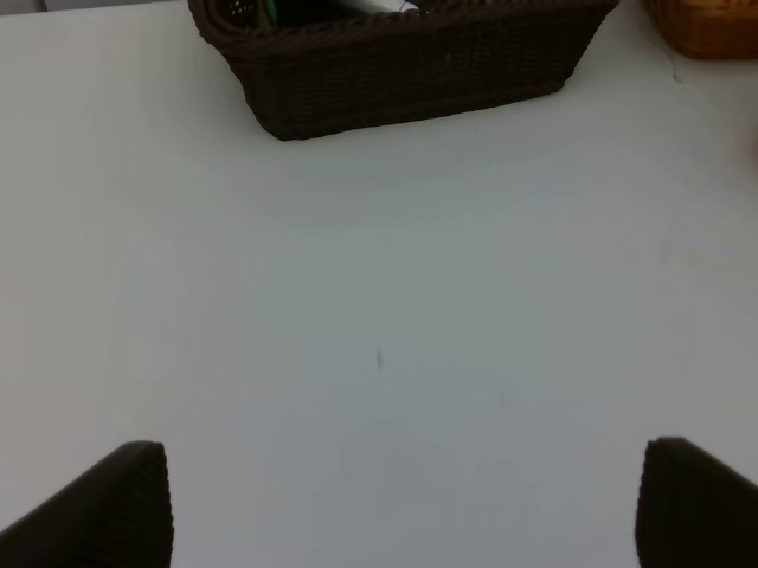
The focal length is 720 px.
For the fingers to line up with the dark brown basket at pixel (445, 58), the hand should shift 0.040 m right.
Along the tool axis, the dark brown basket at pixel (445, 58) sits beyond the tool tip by 0.409 m.
